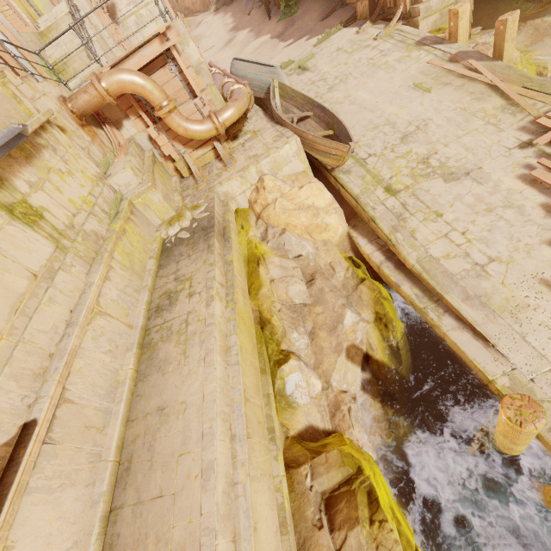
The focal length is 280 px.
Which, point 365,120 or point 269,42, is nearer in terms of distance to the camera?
point 365,120

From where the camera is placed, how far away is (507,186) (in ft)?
20.7

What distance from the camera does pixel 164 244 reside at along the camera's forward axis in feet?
23.7

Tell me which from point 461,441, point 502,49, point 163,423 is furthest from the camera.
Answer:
point 502,49

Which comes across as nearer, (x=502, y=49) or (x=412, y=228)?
(x=412, y=228)

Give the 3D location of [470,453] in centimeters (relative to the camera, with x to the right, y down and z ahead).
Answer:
(365, 333, 516)

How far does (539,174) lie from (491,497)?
6.49 meters

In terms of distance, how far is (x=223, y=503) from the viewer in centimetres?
322

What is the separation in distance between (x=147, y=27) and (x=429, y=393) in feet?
98.5

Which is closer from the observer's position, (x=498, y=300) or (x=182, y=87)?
(x=498, y=300)

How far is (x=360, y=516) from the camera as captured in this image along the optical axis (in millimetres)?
3795

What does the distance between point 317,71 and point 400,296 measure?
1037 cm

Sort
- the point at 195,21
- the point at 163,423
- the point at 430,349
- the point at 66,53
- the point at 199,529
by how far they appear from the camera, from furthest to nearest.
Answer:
the point at 195,21, the point at 66,53, the point at 430,349, the point at 163,423, the point at 199,529

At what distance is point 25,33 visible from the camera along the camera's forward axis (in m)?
11.6

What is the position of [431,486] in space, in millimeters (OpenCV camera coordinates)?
(2880, 3896, 5078)

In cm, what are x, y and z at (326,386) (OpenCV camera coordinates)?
(105, 228, 563)

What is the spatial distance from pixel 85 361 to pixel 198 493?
256 cm

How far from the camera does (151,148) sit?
8812 mm

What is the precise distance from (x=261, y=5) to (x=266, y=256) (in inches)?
792

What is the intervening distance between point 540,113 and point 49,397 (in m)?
11.5

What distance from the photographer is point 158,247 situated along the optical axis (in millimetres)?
7016

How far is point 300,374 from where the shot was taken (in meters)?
5.50

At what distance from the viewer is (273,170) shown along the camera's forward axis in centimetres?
812
